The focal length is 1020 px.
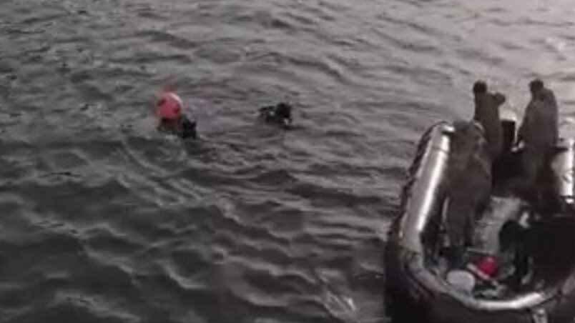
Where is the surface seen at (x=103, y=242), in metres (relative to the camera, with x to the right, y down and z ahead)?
(-3.14, 1.38, 17.41)

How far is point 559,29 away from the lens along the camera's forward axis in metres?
26.5

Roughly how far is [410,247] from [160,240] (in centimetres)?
476

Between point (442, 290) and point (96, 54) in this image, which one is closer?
point (442, 290)

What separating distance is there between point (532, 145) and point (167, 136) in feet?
23.9

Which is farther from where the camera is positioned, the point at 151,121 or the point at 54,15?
the point at 54,15

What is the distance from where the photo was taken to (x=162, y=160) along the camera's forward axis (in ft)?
65.7

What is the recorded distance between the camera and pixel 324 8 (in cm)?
2757

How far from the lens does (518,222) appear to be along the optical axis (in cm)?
1635

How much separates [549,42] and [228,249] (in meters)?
12.2

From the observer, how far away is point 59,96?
22.3 metres

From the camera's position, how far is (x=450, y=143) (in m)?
17.9

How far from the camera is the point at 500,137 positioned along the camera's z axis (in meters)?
18.3

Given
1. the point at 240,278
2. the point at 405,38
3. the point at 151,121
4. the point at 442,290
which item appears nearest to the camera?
the point at 442,290

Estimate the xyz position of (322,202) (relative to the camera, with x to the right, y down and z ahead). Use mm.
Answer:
(637, 755, 18741)

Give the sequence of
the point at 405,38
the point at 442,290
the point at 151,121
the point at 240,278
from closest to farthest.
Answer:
1. the point at 442,290
2. the point at 240,278
3. the point at 151,121
4. the point at 405,38

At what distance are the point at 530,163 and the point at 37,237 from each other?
866 cm

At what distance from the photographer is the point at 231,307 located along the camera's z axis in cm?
1579

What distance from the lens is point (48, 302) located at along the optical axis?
51.9 ft

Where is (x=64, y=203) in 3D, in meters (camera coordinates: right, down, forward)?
(-4.04, 0.76, 18.53)

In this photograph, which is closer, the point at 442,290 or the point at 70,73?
the point at 442,290

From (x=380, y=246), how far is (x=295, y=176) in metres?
2.85

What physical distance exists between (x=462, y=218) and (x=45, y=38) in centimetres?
1310
